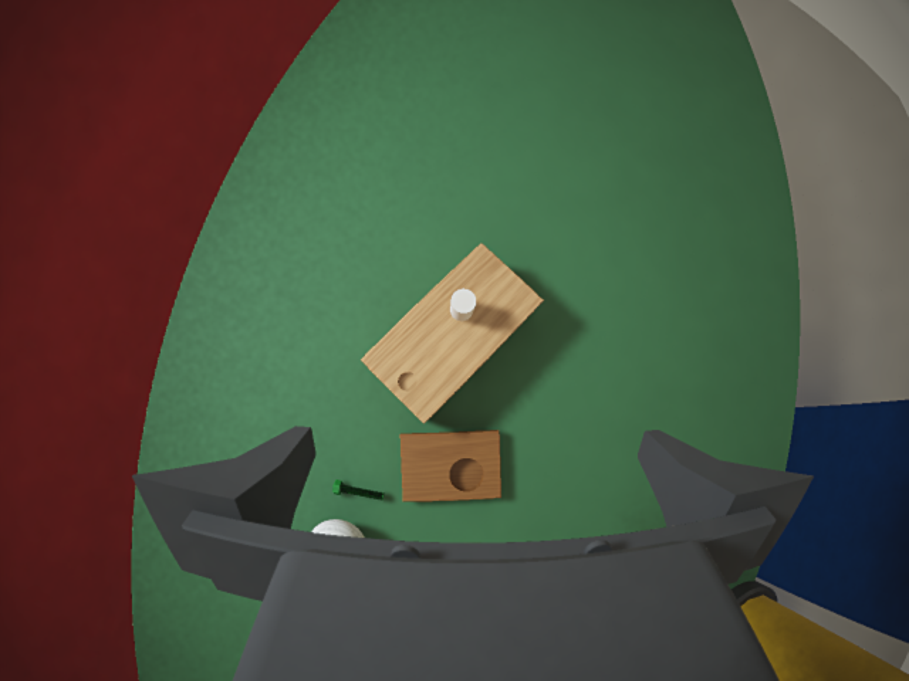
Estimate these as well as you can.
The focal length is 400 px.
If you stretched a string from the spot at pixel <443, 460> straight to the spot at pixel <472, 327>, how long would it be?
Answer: 3 inches.
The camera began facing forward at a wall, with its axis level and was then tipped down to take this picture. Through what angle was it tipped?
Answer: 81 degrees.
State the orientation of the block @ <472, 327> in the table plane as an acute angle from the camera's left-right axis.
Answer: 46 degrees.
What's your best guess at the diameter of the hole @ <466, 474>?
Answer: 1 inch.
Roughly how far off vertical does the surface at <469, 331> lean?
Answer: 90 degrees.
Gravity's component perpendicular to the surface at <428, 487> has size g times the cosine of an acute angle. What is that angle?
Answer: 0 degrees.
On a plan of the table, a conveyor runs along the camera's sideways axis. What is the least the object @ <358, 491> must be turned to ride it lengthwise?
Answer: 9 degrees.
